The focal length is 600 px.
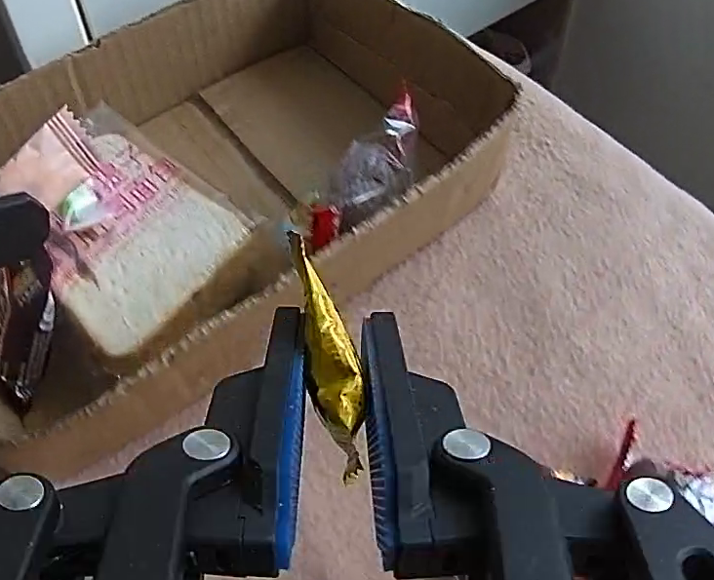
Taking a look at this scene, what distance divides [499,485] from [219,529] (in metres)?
0.04

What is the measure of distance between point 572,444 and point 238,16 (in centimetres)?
27.1

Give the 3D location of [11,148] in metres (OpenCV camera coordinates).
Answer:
(-0.175, -0.065, 0.262)

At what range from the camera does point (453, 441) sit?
86 mm

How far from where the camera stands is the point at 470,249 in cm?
27.4

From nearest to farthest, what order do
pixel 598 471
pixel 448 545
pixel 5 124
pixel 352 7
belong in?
pixel 448 545
pixel 598 471
pixel 5 124
pixel 352 7

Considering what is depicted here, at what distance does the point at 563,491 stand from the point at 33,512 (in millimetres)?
71

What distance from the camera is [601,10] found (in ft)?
2.21

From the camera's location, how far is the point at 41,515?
0.07 m

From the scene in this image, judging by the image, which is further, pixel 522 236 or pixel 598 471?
pixel 522 236

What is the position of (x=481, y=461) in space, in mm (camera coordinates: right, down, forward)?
(17, 25, 82)

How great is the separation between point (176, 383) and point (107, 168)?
0.10 meters

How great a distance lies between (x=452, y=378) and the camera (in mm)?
240

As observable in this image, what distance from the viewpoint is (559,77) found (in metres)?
0.80

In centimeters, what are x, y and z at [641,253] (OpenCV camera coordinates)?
(13.8, -1.3, 26.9)

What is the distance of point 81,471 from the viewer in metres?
0.21

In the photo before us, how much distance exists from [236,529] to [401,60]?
0.27 metres

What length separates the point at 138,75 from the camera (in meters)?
0.28

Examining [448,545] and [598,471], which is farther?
[598,471]

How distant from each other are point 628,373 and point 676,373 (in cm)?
2.4

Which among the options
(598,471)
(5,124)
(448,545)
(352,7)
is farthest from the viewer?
(352,7)

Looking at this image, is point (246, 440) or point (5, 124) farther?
point (5, 124)

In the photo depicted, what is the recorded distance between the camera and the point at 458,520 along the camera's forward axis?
76 millimetres
